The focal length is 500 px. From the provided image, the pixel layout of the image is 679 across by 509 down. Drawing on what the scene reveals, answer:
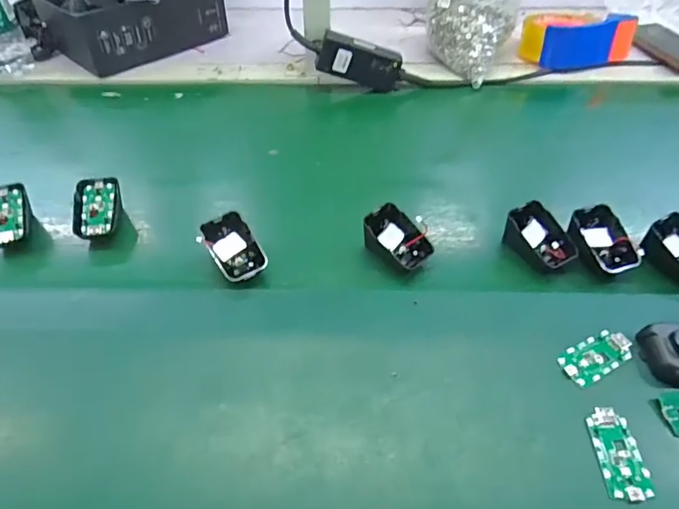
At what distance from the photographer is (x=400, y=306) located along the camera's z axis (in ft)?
1.500

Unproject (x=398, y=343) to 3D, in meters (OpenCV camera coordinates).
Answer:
(0.049, 0.075, 0.427)

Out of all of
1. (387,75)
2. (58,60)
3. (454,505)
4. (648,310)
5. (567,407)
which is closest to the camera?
(454,505)

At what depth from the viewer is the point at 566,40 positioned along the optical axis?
2.547ft

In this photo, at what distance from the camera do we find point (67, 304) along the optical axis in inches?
18.47

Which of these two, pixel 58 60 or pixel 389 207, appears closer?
pixel 389 207

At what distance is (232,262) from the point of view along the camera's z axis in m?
0.485

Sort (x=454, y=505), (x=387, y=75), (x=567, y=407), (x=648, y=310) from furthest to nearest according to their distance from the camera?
(x=387, y=75) → (x=648, y=310) → (x=567, y=407) → (x=454, y=505)

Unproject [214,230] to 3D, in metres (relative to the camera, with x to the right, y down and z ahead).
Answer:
(-0.123, -0.024, 0.490)

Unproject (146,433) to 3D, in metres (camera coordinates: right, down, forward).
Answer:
(-0.149, 0.138, 0.383)

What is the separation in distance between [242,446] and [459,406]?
0.554 feet

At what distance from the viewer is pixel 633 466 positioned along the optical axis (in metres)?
0.367

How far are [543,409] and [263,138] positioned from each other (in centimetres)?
56.9

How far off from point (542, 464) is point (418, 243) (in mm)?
219

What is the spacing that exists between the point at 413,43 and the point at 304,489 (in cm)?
73.7

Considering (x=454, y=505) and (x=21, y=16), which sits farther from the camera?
(x=21, y=16)

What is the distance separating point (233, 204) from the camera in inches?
31.66

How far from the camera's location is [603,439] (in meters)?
0.380

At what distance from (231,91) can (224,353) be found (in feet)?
1.518

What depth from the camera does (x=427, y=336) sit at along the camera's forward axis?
0.433m

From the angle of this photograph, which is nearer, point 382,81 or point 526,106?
point 382,81

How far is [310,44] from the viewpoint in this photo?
703mm
